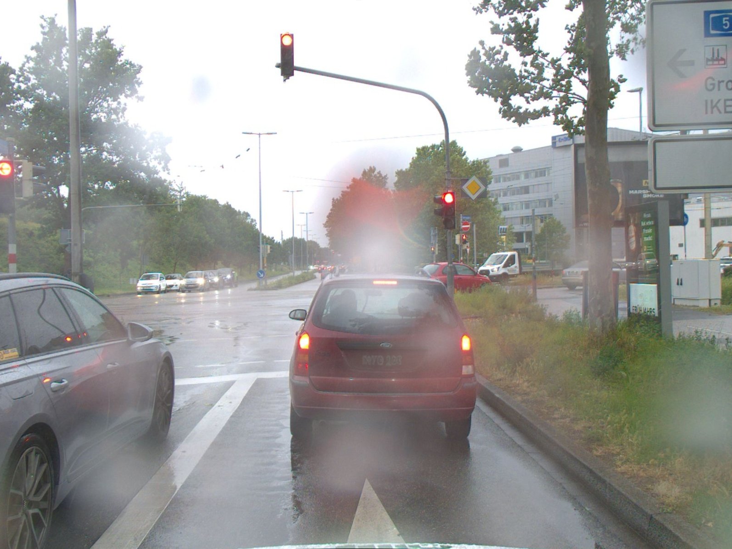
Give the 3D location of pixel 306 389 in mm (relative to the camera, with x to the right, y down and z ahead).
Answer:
(-490, 902, 6064)

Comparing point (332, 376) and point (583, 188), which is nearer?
point (332, 376)

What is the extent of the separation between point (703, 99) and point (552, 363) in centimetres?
346

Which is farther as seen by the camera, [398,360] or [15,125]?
[15,125]

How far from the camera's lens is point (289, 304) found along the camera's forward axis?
20.1ft

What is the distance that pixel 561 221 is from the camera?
23.2ft

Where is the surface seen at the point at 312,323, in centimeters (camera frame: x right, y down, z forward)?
(-44, 39, 612)

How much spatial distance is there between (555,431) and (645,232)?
1.99 meters

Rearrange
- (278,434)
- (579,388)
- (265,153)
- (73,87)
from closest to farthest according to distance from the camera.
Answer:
(278,434) → (579,388) → (73,87) → (265,153)

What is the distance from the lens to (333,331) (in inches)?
239

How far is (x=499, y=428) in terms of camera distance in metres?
7.21

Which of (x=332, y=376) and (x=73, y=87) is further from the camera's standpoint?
(x=73, y=87)

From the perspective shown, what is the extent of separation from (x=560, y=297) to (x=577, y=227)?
67cm

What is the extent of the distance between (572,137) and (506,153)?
0.63 metres

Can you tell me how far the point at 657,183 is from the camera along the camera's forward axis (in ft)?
22.5

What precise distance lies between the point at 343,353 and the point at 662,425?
8.93 feet

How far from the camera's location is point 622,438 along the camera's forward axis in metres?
7.04

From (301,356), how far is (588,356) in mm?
5380

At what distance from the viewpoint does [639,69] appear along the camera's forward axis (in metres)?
6.92

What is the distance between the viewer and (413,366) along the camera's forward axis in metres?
6.11

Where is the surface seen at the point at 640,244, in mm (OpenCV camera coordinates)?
(2607, -277, 7064)

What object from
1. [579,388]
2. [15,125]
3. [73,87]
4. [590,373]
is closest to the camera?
[579,388]

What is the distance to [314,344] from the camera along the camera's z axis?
676 centimetres
